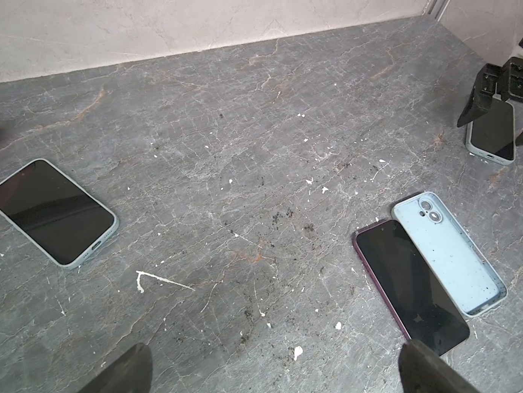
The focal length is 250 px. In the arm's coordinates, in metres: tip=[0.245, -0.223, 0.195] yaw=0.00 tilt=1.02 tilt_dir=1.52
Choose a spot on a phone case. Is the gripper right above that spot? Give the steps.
Phone case: at (472, 283)
Where the gripper would land: (260, 376)
Offset right in the picture: about 0.259 m
Offset up in the picture: about 0.091 m
Picture right, in the arm's axes = (cos(yaw), sin(yaw)) = (cos(0.00), sin(0.00)) = (1.000, 0.000)
Picture up, in the arm's axes = (-sin(yaw), cos(yaw)) = (0.000, 1.000)
Move = offset right * picture right + offset up * picture up = 0.259 * (1.000, 0.000) + 0.091 * (0.000, 1.000) = (0.259, 0.091) m
New position = tip + move = (0.245, -0.223) + (0.259, 0.091) = (0.504, -0.132) m
Length of the move = sqrt(0.259^2 + 0.091^2) = 0.275 m
Lined up (within 0.02 m)? 0.275 >= 0.02, so no
